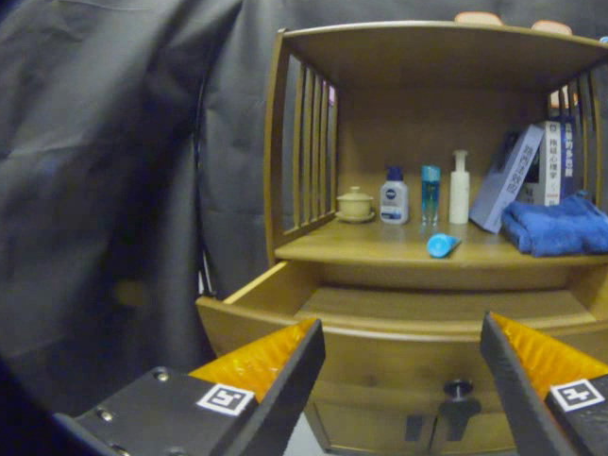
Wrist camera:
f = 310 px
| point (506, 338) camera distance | 103 millimeters. |
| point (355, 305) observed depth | 507 millimeters. |
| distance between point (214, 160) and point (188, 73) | 292 millimeters. |
